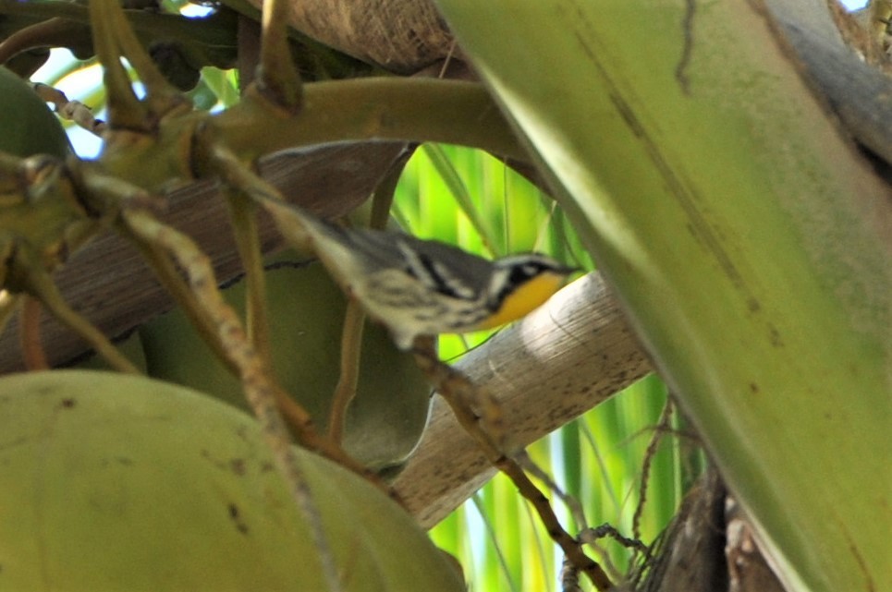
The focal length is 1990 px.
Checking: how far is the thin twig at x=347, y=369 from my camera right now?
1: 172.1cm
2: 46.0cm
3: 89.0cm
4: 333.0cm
3
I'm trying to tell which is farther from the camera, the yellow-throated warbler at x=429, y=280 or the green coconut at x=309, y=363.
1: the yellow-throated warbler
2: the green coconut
2
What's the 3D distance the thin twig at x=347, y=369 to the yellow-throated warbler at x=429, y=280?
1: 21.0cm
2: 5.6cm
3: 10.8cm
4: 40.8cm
3
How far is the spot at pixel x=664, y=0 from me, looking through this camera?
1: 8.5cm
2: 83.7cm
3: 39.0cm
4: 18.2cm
2
